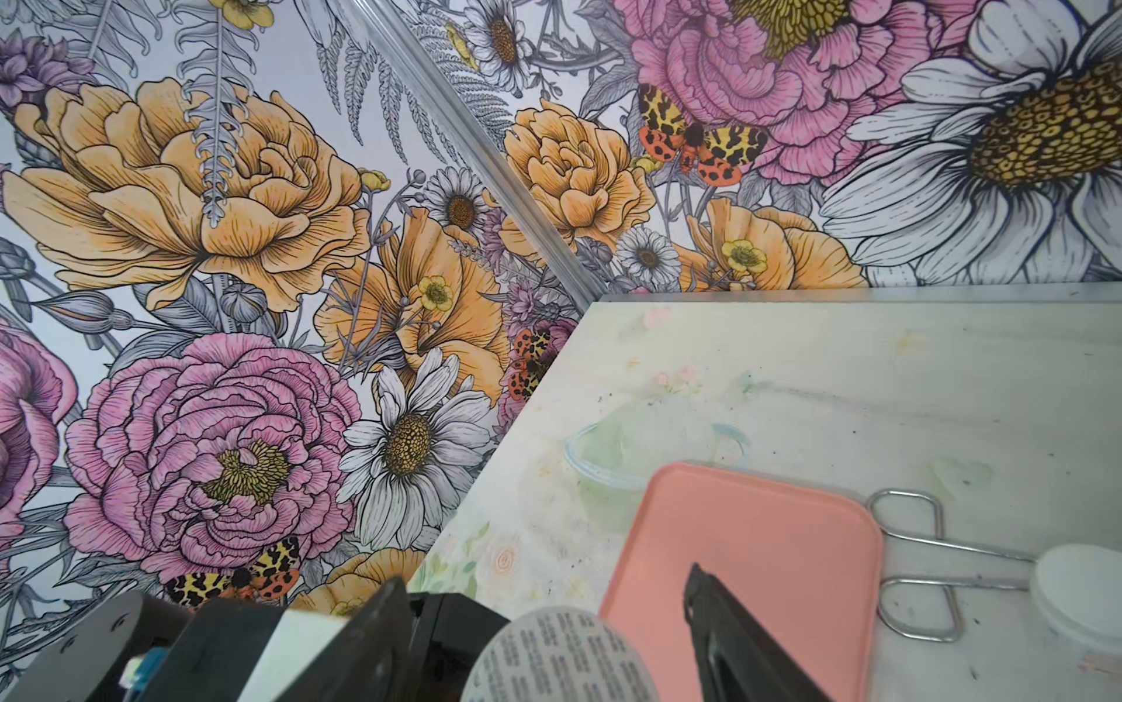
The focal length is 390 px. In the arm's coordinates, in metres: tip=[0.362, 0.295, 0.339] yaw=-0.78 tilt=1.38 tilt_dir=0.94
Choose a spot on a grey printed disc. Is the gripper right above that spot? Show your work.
Grey printed disc: at (558, 657)
Where the gripper would land: (596, 617)
Gap right in the image ≈ -0.008 m
Gap up in the image ≈ -0.009 m
Image right, in the arm's axes = (cos(yaw), sin(yaw)) = (cos(-0.78), sin(-0.78)) = (0.711, -0.703)
Image up, in the arm's axes = (-sin(yaw), cos(yaw)) = (0.703, 0.711)
Move = gap right × image right + gap up × image up = -0.008 × (0.711, -0.703) + (-0.009) × (0.703, 0.711) = (-0.012, -0.001) m
Goal = tip + move = (0.362, 0.295) + (-0.012, -0.001) = (0.350, 0.294) m
Distance to move = √((-0.012)² + (-0.001)²) = 0.012 m
Lined up (within 0.02 m)? 0.012 < 0.02, so yes
